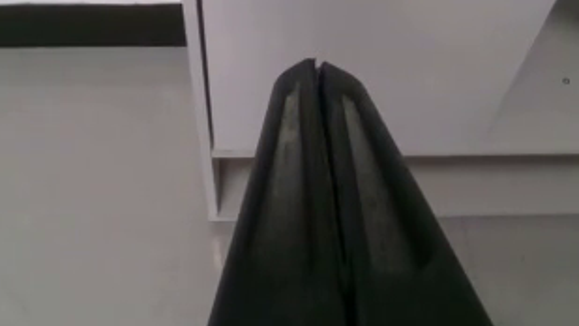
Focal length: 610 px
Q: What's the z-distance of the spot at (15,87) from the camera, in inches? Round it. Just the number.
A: 29
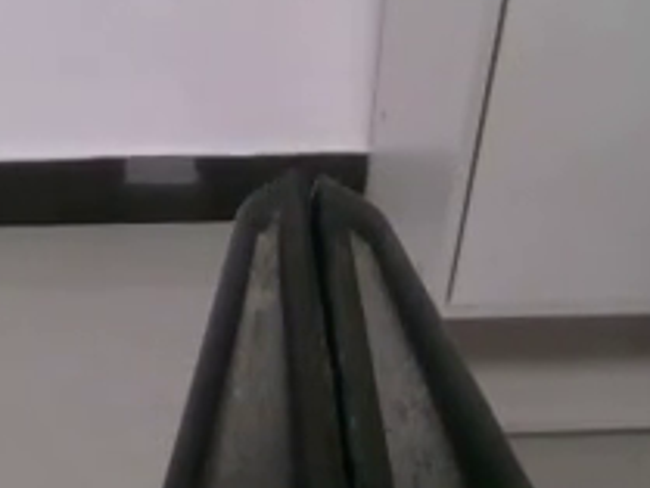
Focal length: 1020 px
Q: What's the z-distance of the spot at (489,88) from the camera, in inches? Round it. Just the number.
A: 22
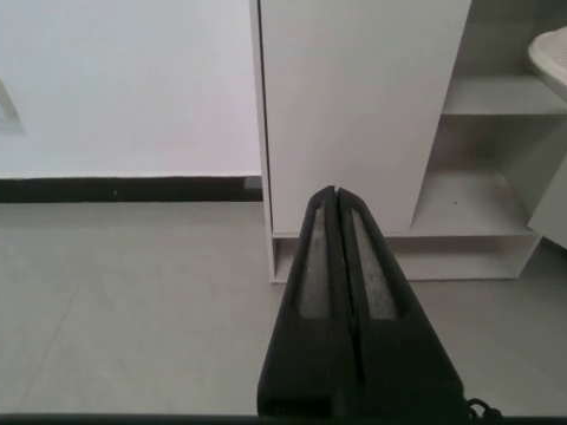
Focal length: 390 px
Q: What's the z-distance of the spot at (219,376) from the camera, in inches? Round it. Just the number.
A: 25
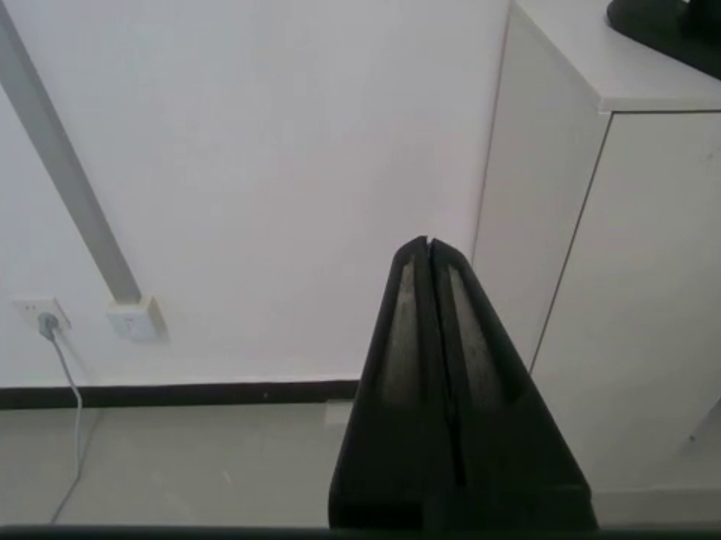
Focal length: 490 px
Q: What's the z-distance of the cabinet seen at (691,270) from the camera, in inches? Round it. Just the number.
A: 16
